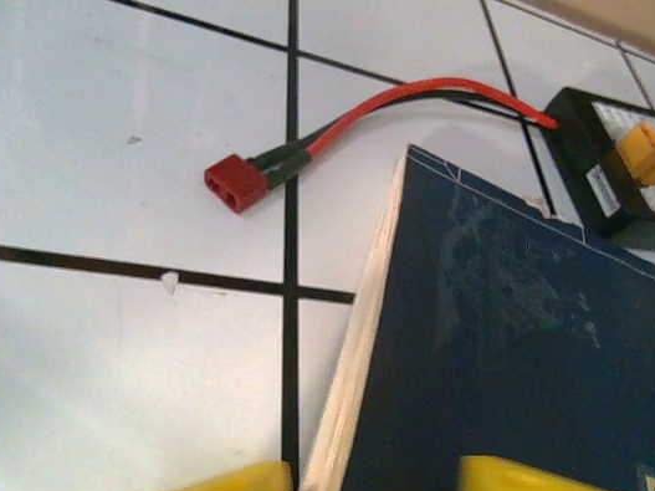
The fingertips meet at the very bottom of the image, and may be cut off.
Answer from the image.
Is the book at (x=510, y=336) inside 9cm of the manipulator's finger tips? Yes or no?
Yes.
